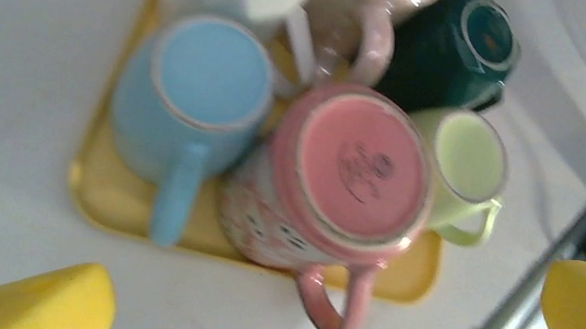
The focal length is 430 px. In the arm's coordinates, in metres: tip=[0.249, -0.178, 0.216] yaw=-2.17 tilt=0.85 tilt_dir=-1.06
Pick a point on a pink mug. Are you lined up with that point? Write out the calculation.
Pink mug: at (335, 190)
Where the gripper would land if it went straight down: (182, 263)
Gap right in the picture ≈ 0.045 m
Gap up in the picture ≈ 0.033 m
Picture right, in the arm's axes = (cos(yaw), sin(yaw)) = (cos(-2.17), sin(-2.17)) = (-0.564, -0.826)
Picture up, in the arm's axes = (-sin(yaw), cos(yaw)) = (0.826, -0.564)
Move = gap right * picture right + gap up * picture up = 0.045 * (-0.564, -0.826) + 0.033 * (0.826, -0.564) = (0.002, -0.056) m
Target = tip + move = (0.249, -0.178) + (0.002, -0.056) = (0.251, -0.234) m
Distance to move = sqrt(0.002^2 + (-0.056)^2) = 0.056 m
Lined up (within 0.02 m)? 0.056 >= 0.02, so no
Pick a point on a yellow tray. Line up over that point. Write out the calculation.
Yellow tray: at (108, 195)
Where the gripper would land if it went straight down: (182, 263)
Gap right in the picture ≈ -0.048 m
Gap up in the picture ≈ 0.040 m
Picture right, in the arm's axes = (cos(yaw), sin(yaw)) = (cos(-2.17), sin(-2.17)) = (-0.564, -0.826)
Picture up, in the arm's axes = (-sin(yaw), cos(yaw)) = (0.826, -0.564)
Move = gap right * picture right + gap up * picture up = -0.048 * (-0.564, -0.826) + 0.040 * (0.826, -0.564) = (0.060, 0.017) m
Target = tip + move = (0.249, -0.178) + (0.060, 0.017) = (0.309, -0.161) m
Distance to move = sqrt(0.060^2 + 0.017^2) = 0.062 m
Lined up to begin with (within 0.02 m)? 0.062 >= 0.02, so no
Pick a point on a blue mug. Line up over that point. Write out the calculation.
Blue mug: at (194, 92)
Where the gripper would land if it went straight down: (182, 263)
Gap right in the picture ≈ -0.018 m, ignoring height (the point only appears right of the landing spot because of the viewpoint)
Gap up in the picture ≈ 0.074 m
Picture right, in the arm's axes = (cos(yaw), sin(yaw)) = (cos(-2.17), sin(-2.17)) = (-0.564, -0.826)
Picture up, in the arm's axes = (-sin(yaw), cos(yaw)) = (0.826, -0.564)
Move = gap right * picture right + gap up * picture up = -0.018 * (-0.564, -0.826) + 0.074 * (0.826, -0.564) = (0.071, -0.027) m
Target = tip + move = (0.249, -0.178) + (0.071, -0.027) = (0.320, -0.205) m
Distance to move = sqrt(0.071^2 + (-0.027)^2) = 0.076 m
Lined up to begin with (within 0.02 m)? 0.076 >= 0.02, so no
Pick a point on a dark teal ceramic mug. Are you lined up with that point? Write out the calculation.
Dark teal ceramic mug: at (456, 50)
Where the gripper would land if it went straight down: (182, 263)
Gap right in the picture ≈ 0.135 m
Gap up in the picture ≈ 0.125 m
Picture right, in the arm's axes = (cos(yaw), sin(yaw)) = (cos(-2.17), sin(-2.17)) = (-0.564, -0.826)
Picture up, in the arm's axes = (-sin(yaw), cos(yaw)) = (0.826, -0.564)
Move = gap right * picture right + gap up * picture up = 0.135 * (-0.564, -0.826) + 0.125 * (0.826, -0.564) = (0.027, -0.182) m
Target = tip + move = (0.249, -0.178) + (0.027, -0.182) = (0.276, -0.360) m
Distance to move = sqrt(0.027^2 + (-0.182)^2) = 0.184 m
Lined up (within 0.02 m)? 0.184 >= 0.02, so no
